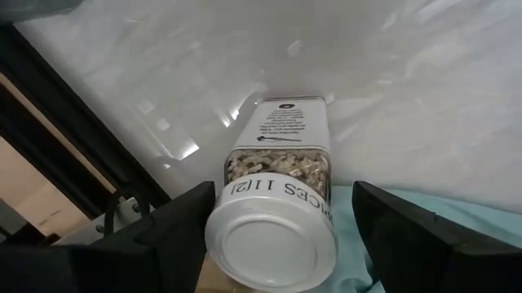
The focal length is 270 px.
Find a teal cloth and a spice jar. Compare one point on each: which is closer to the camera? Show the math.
Teal cloth: pixel (497, 224), depth ≈ 17.6 cm
Spice jar: pixel (271, 241), depth ≈ 8.4 cm
Comparison: 8.4 < 17.6
Closer: spice jar
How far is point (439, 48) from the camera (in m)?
0.146
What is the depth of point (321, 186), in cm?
9.4
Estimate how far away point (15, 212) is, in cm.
28.6
